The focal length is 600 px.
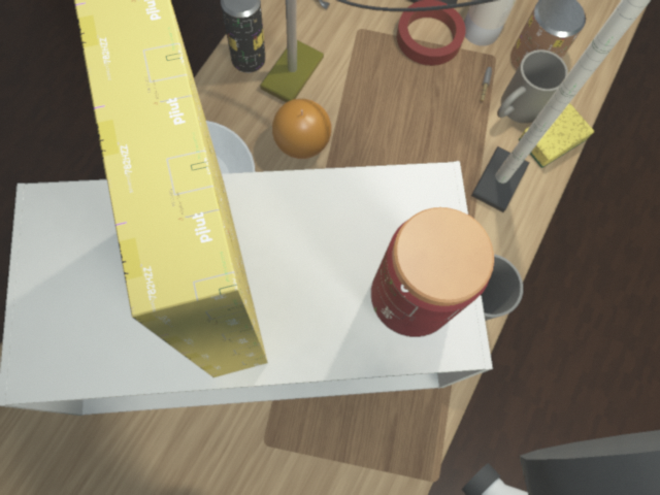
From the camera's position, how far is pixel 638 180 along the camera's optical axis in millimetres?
1915

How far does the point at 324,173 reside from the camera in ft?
2.08

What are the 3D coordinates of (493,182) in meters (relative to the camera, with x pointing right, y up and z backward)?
(0.235, 0.094, -0.860)

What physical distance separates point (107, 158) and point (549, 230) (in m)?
1.73

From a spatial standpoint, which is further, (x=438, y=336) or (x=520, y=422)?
(x=520, y=422)

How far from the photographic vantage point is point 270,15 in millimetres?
949

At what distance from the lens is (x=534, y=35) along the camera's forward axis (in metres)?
0.86

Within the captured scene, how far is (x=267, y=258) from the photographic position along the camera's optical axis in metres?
0.60

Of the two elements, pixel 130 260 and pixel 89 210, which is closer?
pixel 130 260

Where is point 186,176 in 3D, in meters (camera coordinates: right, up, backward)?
(-0.076, 0.037, -0.314)

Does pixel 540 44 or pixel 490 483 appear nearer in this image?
pixel 490 483

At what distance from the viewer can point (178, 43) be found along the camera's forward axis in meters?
0.34

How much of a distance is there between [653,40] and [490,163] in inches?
64.15

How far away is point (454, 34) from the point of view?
941 millimetres

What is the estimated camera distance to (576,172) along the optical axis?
1.91m

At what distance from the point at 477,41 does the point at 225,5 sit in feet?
1.32

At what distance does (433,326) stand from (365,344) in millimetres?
82
